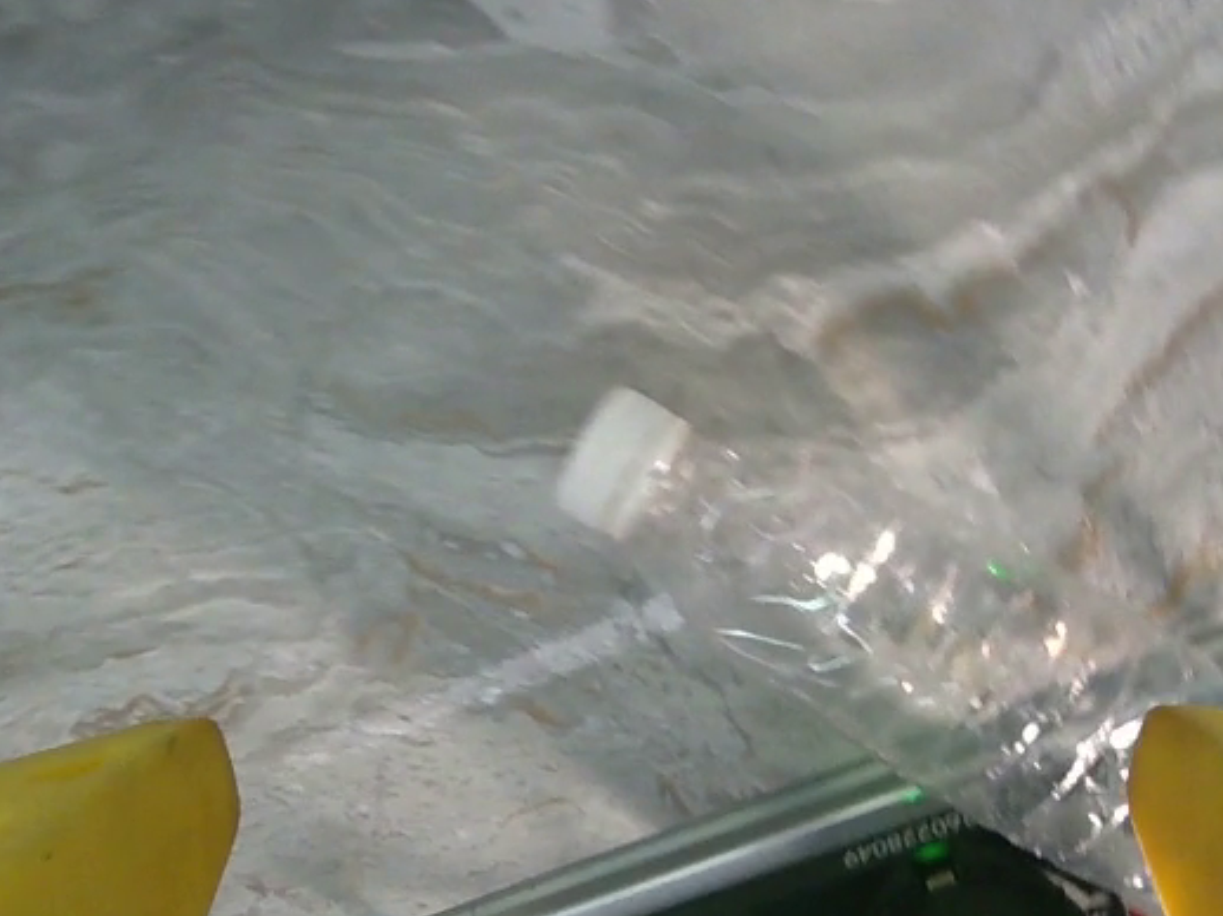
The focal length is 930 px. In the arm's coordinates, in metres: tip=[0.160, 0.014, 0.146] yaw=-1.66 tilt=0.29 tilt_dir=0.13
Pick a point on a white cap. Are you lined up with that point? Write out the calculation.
White cap: at (631, 437)
Spot straight below the gripper: (715, 466)
Offset right in the image ≈ -0.021 m
Offset up in the image ≈ 0.007 m
Image right, in the arm's axes = (cos(yaw), sin(yaw)) = (cos(-1.66), sin(-1.66)) = (-0.089, -0.996)
Image up, in the arm's axes = (-sin(yaw), cos(yaw)) = (0.996, -0.089)
Move = offset right × image right + offset up × image up = -0.021 × (-0.089, -0.996) + 0.007 × (0.996, -0.089) = (0.009, 0.020) m
Goal = tip + move = (0.160, 0.014) + (0.009, 0.020) = (0.169, 0.034) m
Distance to move = √(0.009² + 0.020²) = 0.022 m
Lined up (within 0.02 m)? 0.022 ≥ 0.02, so no
